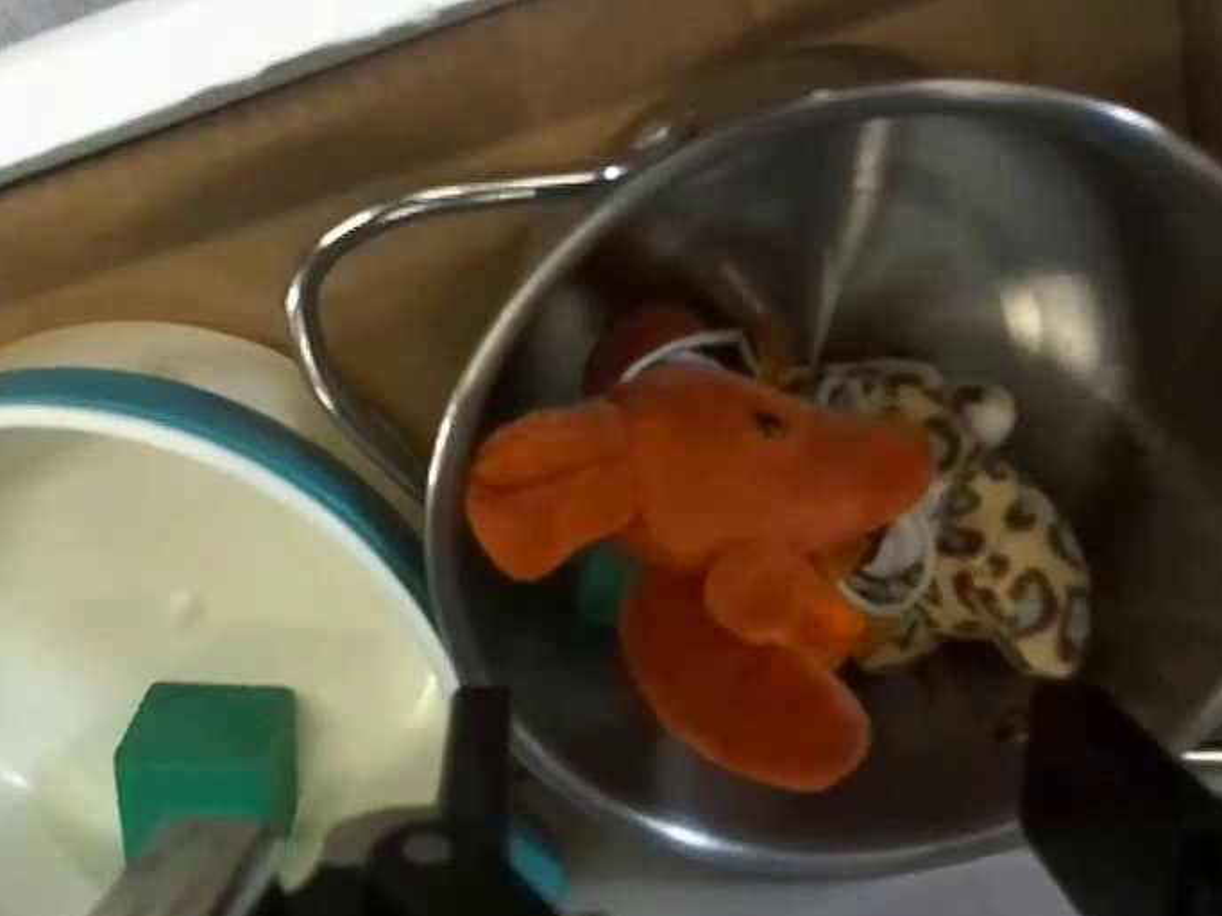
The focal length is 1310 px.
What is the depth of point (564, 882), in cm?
23.8
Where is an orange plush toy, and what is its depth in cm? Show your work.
Position in the image: (734, 482)
Endpoints: (466, 498), (856, 608)
Size in the image = sqrt((856 - 466)**2 + (608 - 498)**2) = 405 px
True size ~ 6.0 cm
Distance from the camera = focal length * true size / size in the image = 1310 * 6.0 / 405 = 19.4 cm
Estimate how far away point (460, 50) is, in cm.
21.3
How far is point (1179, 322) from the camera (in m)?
0.196
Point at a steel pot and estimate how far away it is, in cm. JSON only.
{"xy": [979, 226], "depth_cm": 20.5}
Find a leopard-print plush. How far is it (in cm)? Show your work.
Position in the image: (1004, 598)
Endpoints: (923, 365), (978, 639)
Size in the image = sqrt((978 - 923)**2 + (639 - 365)**2) = 279 px
True size ~ 4.7 cm
Distance from the camera = focal length * true size / size in the image = 1310 * 4.7 / 279 = 22.1 cm
